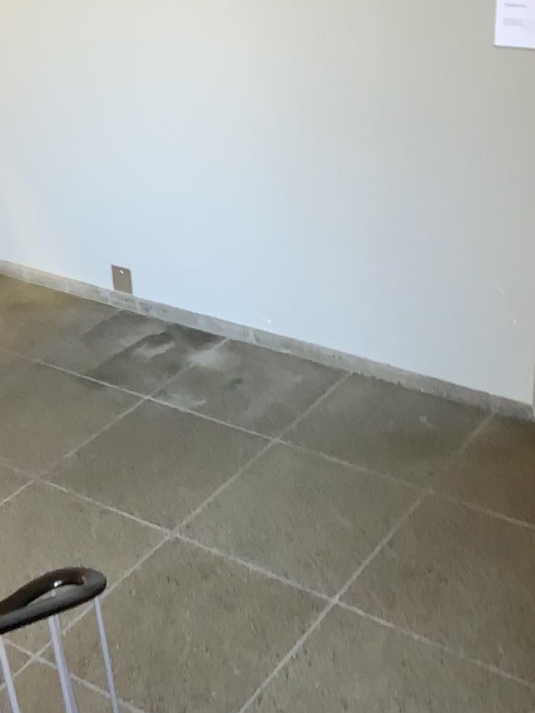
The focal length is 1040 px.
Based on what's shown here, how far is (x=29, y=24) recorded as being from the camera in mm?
4963

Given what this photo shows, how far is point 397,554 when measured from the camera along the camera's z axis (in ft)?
11.9

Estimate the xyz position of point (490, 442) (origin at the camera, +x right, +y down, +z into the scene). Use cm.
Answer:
(90, 34, 417)

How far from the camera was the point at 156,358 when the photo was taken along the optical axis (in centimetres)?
491

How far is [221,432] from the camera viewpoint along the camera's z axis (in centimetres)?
435

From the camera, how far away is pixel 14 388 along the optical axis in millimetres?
4753

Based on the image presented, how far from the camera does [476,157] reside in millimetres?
3923

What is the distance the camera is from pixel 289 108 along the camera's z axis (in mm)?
4310

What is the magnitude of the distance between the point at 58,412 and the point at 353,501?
1426 millimetres

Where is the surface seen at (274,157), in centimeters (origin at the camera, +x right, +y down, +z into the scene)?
(3, -86, 447)

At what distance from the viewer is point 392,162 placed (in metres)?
4.14

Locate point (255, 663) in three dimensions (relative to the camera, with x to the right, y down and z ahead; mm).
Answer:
(-37, 939, 3219)

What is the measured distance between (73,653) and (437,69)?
2406mm

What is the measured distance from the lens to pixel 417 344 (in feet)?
14.7
